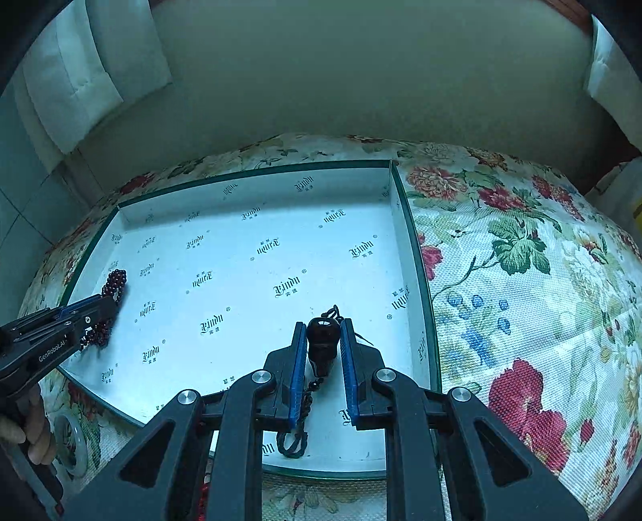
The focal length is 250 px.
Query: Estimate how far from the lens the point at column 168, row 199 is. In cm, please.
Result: 22.5 cm
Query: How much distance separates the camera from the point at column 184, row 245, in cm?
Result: 20.8 cm
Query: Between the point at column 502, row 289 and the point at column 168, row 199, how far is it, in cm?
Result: 32.5 cm
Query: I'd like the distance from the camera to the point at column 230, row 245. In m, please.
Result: 0.198 m
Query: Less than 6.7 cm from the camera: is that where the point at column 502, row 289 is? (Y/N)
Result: N
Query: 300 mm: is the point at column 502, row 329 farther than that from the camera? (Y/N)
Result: N
